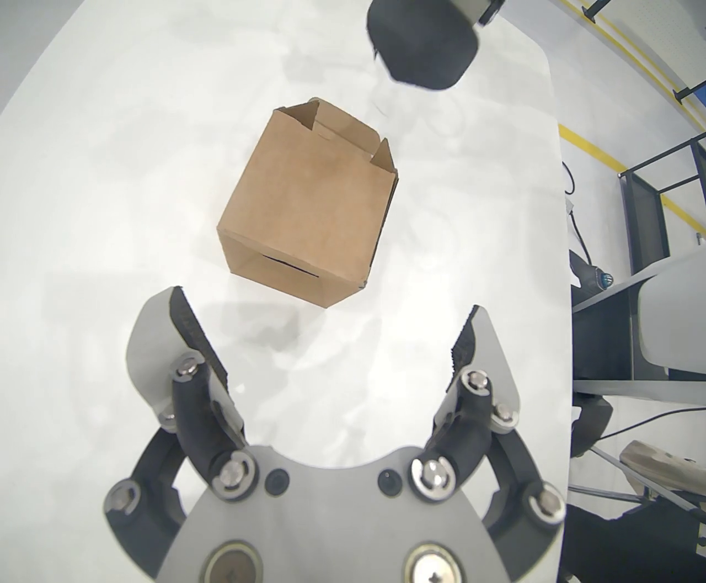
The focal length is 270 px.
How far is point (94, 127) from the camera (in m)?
0.184
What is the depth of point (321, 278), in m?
0.148
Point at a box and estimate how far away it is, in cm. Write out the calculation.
Position in the image: (302, 219)
Endpoints: (242, 173), (382, 225)
Span in the image = sqrt((382 - 242)^2 + (225 - 173)^2) = 149 px
Physical span ≈ 7.8 cm
Depth = focal length * physical span / span in the image = 270 * 7.8 / 149 = 14.1 cm
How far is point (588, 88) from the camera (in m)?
1.590
